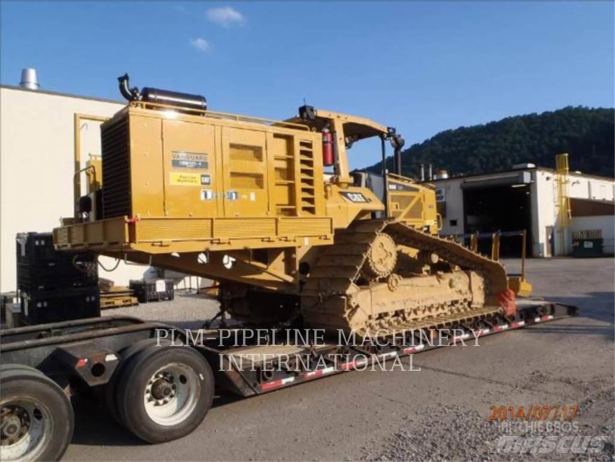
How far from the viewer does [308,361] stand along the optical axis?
6.30 metres

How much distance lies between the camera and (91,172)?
21.9 feet

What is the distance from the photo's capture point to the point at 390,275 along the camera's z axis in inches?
306

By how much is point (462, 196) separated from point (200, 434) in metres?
33.1

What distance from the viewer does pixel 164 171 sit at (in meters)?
5.62

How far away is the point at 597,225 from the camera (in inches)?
1299

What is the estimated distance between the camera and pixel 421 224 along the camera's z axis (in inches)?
369

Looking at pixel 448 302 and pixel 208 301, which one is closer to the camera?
pixel 448 302

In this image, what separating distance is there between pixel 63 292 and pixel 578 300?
1191cm

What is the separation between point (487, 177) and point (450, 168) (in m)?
37.3

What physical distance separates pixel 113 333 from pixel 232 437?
5.15 ft

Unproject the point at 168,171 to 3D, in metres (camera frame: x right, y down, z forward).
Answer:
(-1.48, -0.63, 5.64)

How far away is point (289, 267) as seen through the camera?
708 cm

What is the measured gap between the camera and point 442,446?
4.55 meters

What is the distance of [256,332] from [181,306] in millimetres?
6845

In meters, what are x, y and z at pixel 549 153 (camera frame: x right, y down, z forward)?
(31.92, -10.19, 70.19)

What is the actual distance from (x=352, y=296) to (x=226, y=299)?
2189mm

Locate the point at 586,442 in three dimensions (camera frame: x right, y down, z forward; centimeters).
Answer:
(242, 183, 462)

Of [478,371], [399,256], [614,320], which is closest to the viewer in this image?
[478,371]

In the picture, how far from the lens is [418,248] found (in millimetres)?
8672

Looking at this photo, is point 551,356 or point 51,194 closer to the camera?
point 551,356

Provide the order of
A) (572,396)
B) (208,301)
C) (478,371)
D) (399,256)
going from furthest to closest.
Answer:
1. (208,301)
2. (399,256)
3. (478,371)
4. (572,396)
